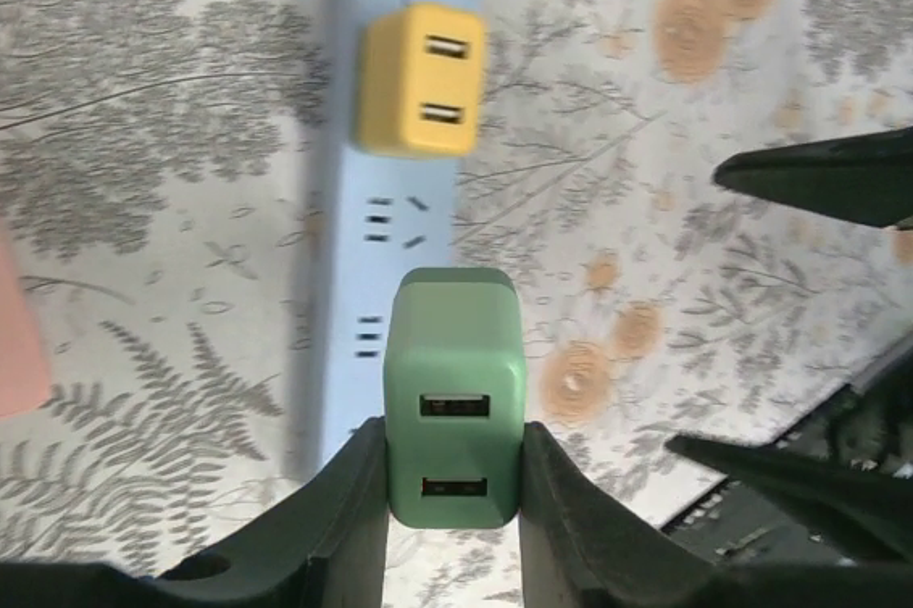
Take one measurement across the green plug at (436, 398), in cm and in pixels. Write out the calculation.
True size ≈ 2.5 cm
Edge pixels: (386, 398), (525, 398)
Size in pixels = 525 - 386 = 139 px
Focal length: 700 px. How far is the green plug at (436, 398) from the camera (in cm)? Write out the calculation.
Distance from the camera = focal length × true size / size in pixels = 700 × 2.5 / 139 = 12.6 cm
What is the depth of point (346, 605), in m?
0.076
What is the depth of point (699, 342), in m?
0.366
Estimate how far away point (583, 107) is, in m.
0.302
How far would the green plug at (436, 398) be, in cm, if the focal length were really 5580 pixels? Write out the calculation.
Distance from the camera = focal length × true size / size in pixels = 5580 × 2.5 / 139 = 100.4 cm
